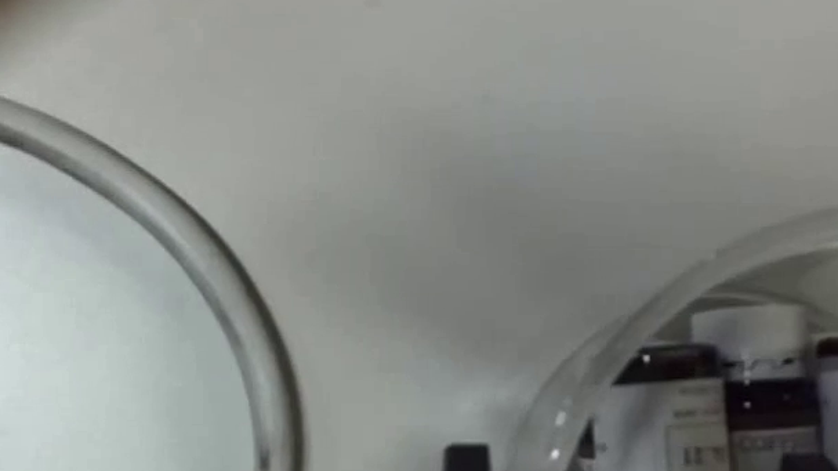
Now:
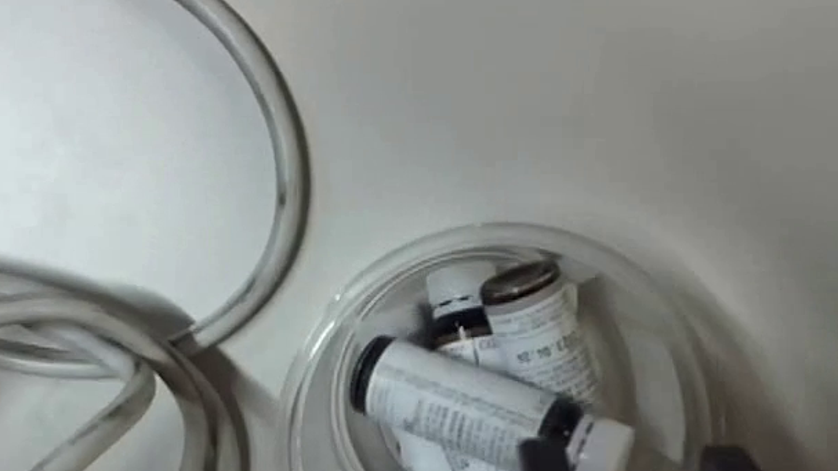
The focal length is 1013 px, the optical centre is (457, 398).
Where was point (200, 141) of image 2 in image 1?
[131, 385]
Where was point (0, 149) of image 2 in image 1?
out of view
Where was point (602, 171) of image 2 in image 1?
hidden
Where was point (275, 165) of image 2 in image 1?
[250, 412]
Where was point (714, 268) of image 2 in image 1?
out of view
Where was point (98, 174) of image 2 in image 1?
out of view
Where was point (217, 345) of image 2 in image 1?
out of view
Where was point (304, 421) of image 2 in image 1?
out of view
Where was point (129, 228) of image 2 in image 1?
out of view
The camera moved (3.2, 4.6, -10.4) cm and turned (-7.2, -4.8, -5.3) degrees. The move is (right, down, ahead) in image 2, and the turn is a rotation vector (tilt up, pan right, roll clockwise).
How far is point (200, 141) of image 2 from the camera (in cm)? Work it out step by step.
Same point in image 1: (131, 385)
Lens distortion: small
Corrected for the turn = (131, 385) rotated by (7.2, 4.8, 5.3) degrees = (228, 233)
Disparity in y = 233 - 141 = 92 px
Pixels from centre = 233 - 398 = -165 px
Depth = (focal length * move down - pixels from centre * move ahead) / disparity = (1013 * 4.6 - (-165) * (-10.4)) / 92 = (4659.8 - 1716) / 92 = 2943.8 / 92 = 32.0 cm
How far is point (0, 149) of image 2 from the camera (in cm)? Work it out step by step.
Same point in image 1: out of view, so can't triangulate
Depth by eye ~ 31.3 cm
